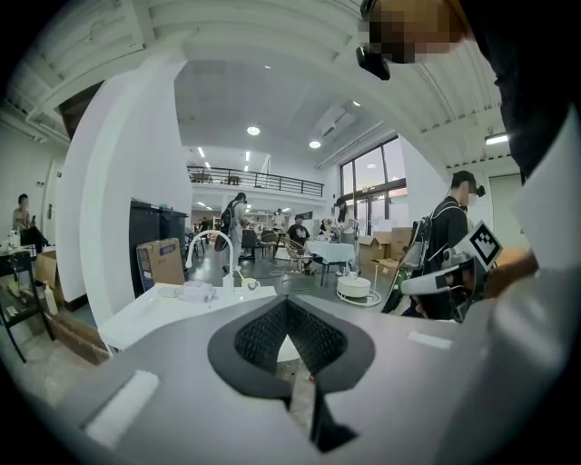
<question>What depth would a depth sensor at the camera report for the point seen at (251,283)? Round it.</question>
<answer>Looks like 2 feet.</answer>
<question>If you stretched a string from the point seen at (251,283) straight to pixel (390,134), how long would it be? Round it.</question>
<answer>Somewhere around 20 feet.</answer>
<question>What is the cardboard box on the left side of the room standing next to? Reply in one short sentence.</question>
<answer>The cardboard box is next to a dark cabinet-like object.</answer>
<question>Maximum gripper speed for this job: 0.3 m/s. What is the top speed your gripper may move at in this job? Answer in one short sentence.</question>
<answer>The gripper may move at up to 0.3 m/s.</answer>
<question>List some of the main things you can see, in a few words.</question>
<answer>People, tables, chairs, cardboard boxes, windows, balcony railing</answer>
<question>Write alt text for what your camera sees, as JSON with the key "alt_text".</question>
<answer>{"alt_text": "Fisheye view past a gripper into a bright white workshop with people, tables and cardboard boxes"}</answer>
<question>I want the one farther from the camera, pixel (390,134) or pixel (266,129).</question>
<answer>Pixel (266,129) is further.</answer>
